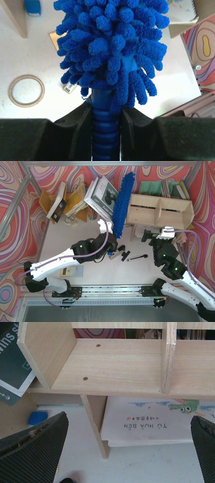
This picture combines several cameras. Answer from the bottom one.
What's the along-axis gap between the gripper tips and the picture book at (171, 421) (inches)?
around 5.1 in
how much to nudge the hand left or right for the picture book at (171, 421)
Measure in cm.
8.1 cm to the right
